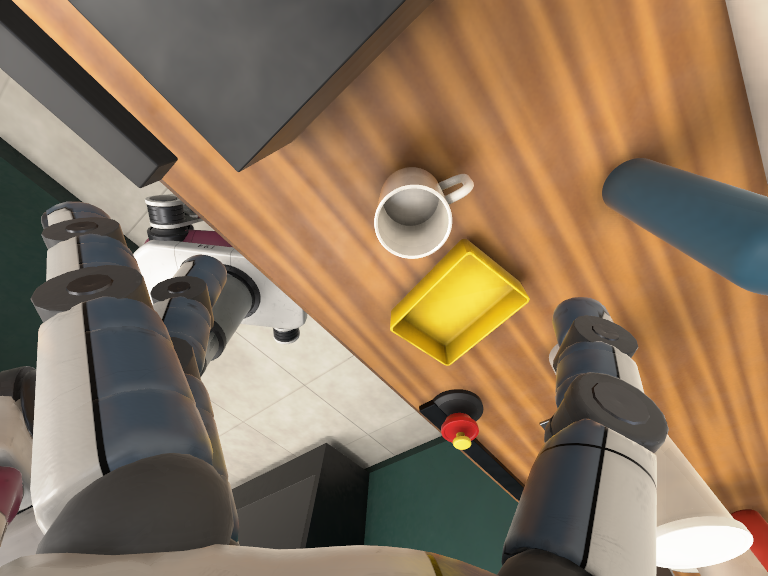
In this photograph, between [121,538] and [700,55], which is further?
[700,55]

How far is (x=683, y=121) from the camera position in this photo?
0.409 meters

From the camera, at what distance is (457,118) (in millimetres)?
417

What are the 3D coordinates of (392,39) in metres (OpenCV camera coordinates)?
(0.009, -0.266, 0.358)

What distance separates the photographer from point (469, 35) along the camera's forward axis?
1.223 feet

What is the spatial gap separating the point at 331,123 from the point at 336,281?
235 millimetres

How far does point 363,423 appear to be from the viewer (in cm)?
221.2

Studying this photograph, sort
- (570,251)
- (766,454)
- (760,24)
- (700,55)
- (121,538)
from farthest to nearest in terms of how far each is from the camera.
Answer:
(766,454)
(570,251)
(700,55)
(760,24)
(121,538)

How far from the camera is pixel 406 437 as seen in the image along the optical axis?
2273mm

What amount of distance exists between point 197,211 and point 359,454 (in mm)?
2300

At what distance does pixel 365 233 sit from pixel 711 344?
636 millimetres

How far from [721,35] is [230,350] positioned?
2.086 m

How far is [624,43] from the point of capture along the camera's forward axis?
0.371 m

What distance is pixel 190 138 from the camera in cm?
44.2

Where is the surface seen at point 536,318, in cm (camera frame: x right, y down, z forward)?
(26.1, 5.2, 57.3)

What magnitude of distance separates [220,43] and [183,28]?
0.087ft

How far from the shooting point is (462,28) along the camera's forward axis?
370 millimetres

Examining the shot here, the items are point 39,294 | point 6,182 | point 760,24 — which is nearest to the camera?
point 39,294

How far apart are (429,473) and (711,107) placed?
7.042 feet

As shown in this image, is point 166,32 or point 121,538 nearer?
point 121,538

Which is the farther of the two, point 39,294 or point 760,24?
point 760,24

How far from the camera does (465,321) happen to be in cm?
57.8

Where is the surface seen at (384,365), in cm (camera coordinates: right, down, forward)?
(0.1, 15.0, 64.5)
